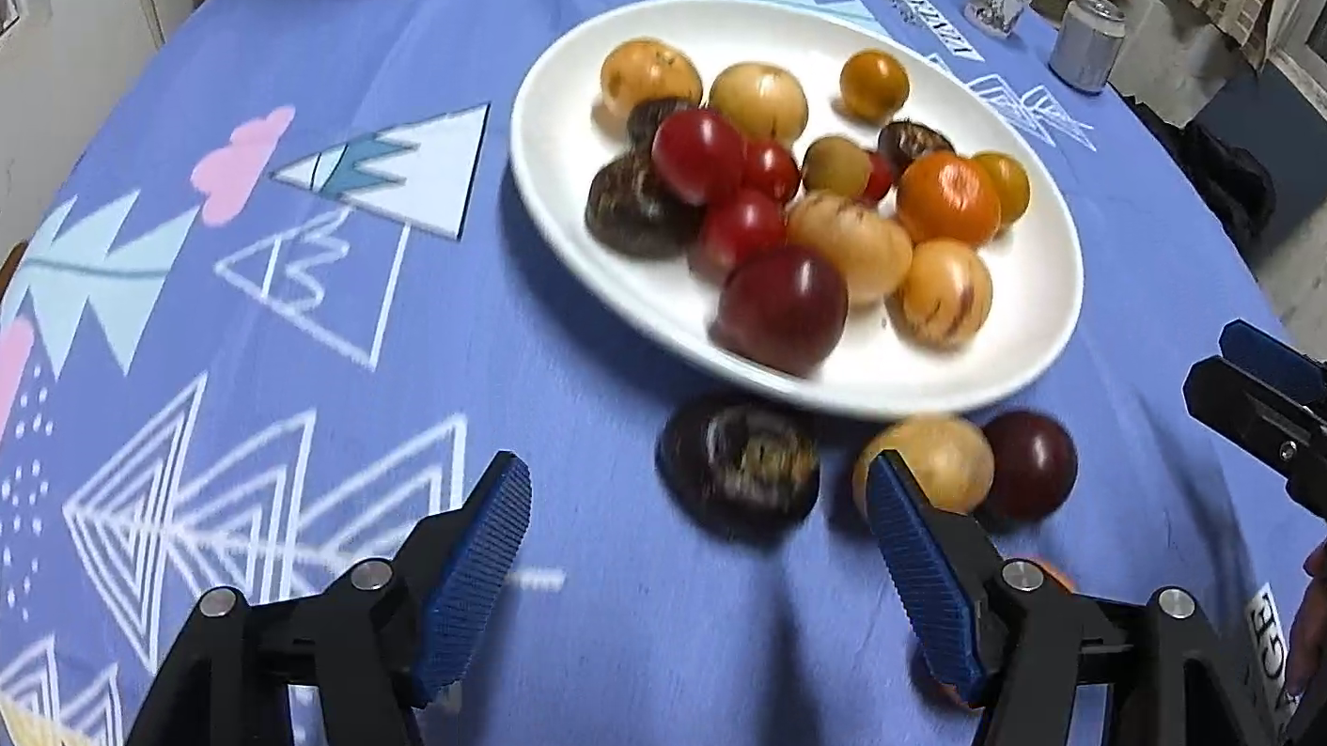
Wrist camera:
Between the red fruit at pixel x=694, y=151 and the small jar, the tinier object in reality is the red fruit.
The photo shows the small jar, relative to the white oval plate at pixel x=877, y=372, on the right.
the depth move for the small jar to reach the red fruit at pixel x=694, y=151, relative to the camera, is closer
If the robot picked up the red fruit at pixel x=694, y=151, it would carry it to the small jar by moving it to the right in the frame.
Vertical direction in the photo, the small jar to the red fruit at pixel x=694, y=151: down.
